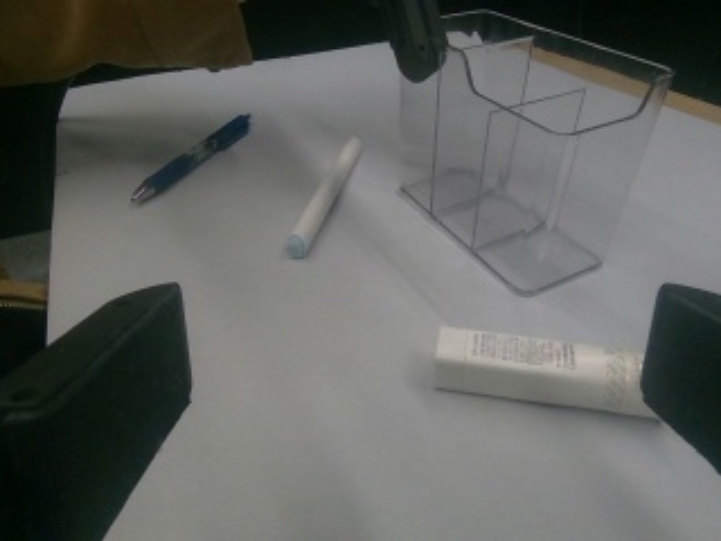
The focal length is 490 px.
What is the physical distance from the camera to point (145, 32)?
33.8 centimetres

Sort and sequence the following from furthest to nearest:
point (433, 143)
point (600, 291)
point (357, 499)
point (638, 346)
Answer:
point (433, 143) → point (600, 291) → point (638, 346) → point (357, 499)

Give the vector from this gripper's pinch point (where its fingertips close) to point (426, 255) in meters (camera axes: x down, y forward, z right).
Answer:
(-0.015, 0.163, 0.028)

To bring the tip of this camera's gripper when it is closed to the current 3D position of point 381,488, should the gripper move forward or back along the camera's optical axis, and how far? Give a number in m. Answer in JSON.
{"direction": "forward", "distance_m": 0.058}

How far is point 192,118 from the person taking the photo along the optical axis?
1.462 feet

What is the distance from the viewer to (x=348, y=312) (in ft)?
0.789

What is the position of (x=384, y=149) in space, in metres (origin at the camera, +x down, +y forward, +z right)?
(-0.094, 0.383, 0.018)

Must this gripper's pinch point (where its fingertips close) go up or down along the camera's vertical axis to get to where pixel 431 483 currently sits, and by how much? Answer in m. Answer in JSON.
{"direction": "down", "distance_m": 0.068}

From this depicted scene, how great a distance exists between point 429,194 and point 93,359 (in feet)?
0.811

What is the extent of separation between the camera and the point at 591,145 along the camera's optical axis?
0.663ft

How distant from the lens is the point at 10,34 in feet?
1.070

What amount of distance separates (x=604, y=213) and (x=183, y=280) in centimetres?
21.8

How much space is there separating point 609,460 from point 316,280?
0.507 ft

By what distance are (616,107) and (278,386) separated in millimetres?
200

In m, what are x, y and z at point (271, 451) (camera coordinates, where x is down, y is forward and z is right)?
(0.067, 0.182, -0.033)

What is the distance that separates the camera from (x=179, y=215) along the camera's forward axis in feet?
1.032

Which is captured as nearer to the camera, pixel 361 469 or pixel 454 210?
pixel 361 469

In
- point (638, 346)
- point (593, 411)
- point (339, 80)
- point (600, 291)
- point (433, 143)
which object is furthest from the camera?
point (339, 80)

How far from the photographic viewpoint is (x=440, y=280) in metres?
0.257

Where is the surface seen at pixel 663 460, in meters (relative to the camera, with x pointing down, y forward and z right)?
(0.069, 0.175, 0.109)

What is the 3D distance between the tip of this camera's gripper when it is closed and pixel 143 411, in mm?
60

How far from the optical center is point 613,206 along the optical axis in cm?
23.7

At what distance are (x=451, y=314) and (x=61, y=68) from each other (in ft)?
1.070

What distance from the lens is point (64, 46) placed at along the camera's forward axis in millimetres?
337

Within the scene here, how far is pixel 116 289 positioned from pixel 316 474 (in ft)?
0.507

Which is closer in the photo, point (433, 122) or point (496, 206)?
point (496, 206)
